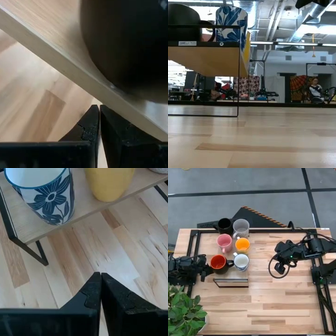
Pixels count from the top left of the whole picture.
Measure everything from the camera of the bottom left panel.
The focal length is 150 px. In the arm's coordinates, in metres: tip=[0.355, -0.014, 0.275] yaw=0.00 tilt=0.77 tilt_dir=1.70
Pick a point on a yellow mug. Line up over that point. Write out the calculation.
Yellow mug: at (110, 179)
Where the gripper would land: (106, 305)
Offset right in the image: about 0.017 m
Offset up in the image: about 0.168 m
Image right, in the arm's axes = (cos(yaw), sin(yaw)) = (cos(0.00), sin(0.00)) = (1.000, 0.000)
Image up, in the arm's axes = (-sin(yaw), cos(yaw)) = (0.000, 1.000)
Move = offset right * image right + offset up * image up = 0.017 * (1.000, 0.000) + 0.168 * (0.000, 1.000) = (0.017, 0.168) m
New position = tip + move = (0.355, -0.014) + (0.017, 0.168) = (0.372, 0.154) m
Length of the move = sqrt(0.017^2 + 0.168^2) = 0.169 m
Lined up to begin with (within 0.02 m)? 0.169 >= 0.02, so no
